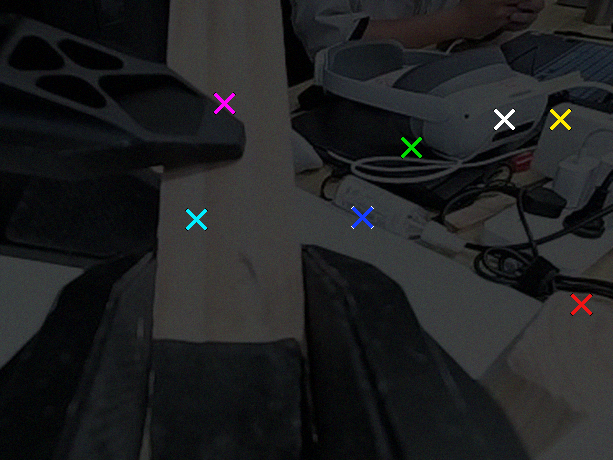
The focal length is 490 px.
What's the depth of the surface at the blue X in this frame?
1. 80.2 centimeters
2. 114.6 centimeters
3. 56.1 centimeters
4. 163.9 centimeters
3.
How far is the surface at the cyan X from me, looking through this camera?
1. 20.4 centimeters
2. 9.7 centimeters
2.
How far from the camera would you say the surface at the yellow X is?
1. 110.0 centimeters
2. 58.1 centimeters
2.
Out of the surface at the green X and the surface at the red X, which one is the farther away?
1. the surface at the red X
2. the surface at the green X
2.
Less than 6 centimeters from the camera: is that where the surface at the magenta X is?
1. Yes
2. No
2.
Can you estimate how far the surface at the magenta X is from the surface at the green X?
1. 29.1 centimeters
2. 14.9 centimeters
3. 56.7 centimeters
3.
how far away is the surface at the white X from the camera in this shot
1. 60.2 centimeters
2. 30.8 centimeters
1.
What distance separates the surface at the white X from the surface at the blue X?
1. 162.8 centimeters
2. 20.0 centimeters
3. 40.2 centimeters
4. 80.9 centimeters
2.
